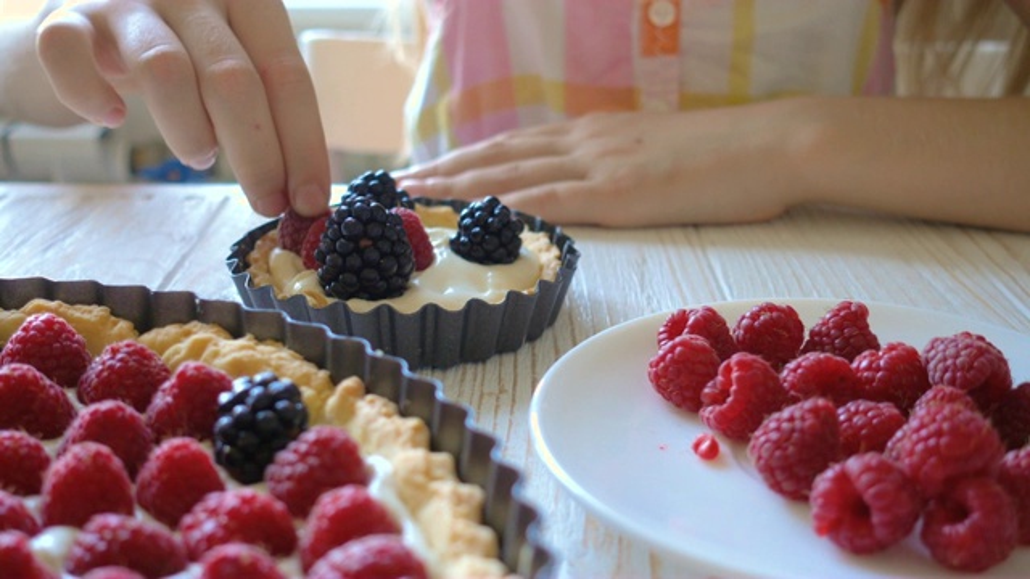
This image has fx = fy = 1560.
How far from the camera would you say the metal tart tin seen at (428, 320) is (mm)? Roughly is fine. Number only.
426
I need to know which is nearer the camera, the raspberry seen at (238, 523) or the berry tart seen at (411, 274).
raspberry
What distance is there between the raspberry seen at (238, 523) and the metal tart tin seen at (428, 320) (mm)? Roughly is fine. Number only.
124
Which sits further from the lens, the blackberry seen at (256, 423) or pixel (454, 248)?
pixel (454, 248)
Tell me the distance from the viewpoint to pixel (704, 478). [mm] Roughly is fine. Number only.
368
